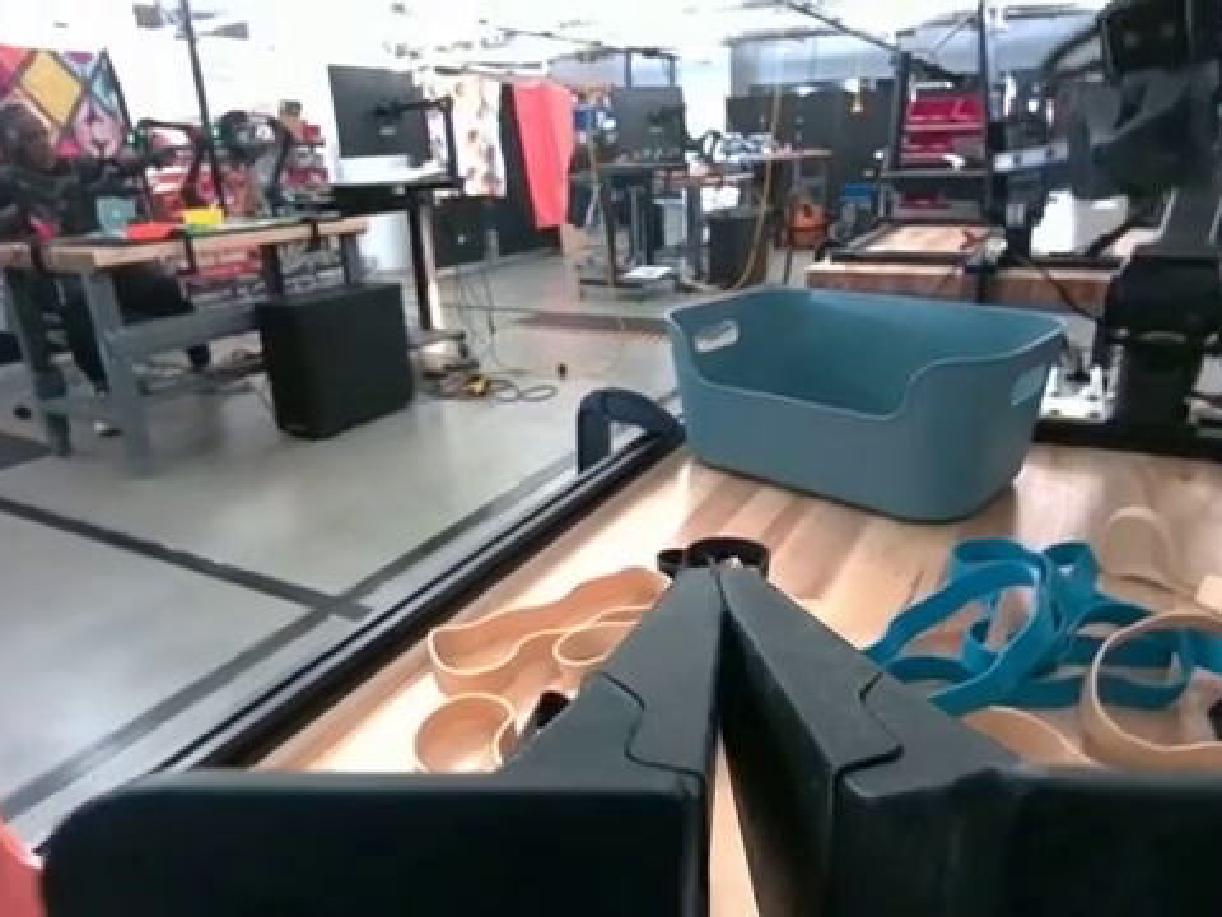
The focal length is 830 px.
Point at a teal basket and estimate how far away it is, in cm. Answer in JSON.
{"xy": [910, 416], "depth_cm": 55.8}
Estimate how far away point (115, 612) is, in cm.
224.1
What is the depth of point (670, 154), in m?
4.984
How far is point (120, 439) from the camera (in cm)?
367.2
